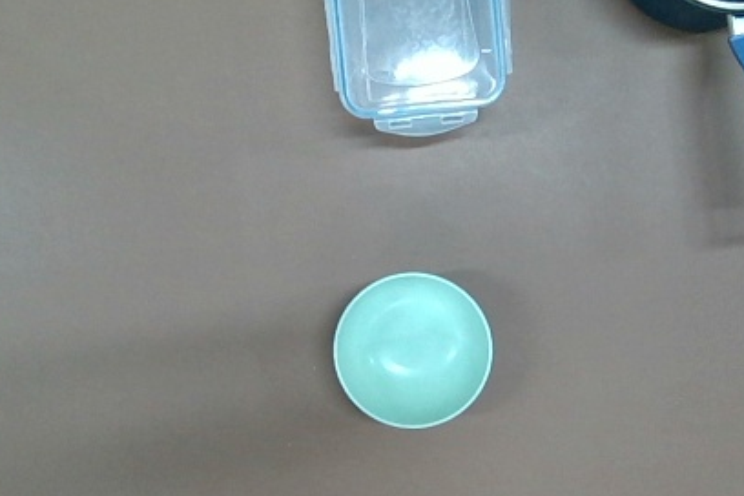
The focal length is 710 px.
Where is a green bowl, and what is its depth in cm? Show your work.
Pixel: (413, 341)
Edges: (334, 351), (491, 351)
Span in the image = 491 - 334 = 157 px
True span ~ 13.8 cm
Depth = focal length * true span / span in the image = 710 * 13.8 / 157 = 62.4 cm
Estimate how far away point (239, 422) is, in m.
0.655
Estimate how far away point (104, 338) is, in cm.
64.4
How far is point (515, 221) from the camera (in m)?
0.629
